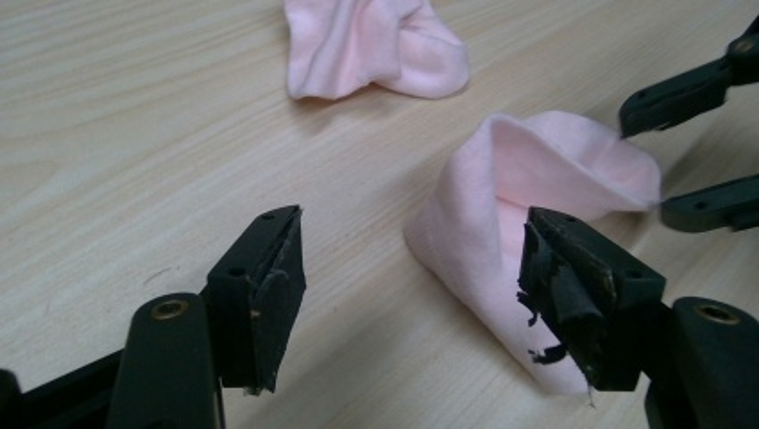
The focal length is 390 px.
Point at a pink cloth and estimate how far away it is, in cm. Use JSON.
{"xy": [364, 42], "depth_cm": 17.4}
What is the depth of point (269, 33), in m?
0.20
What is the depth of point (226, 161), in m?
0.16
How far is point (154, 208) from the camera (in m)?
0.14
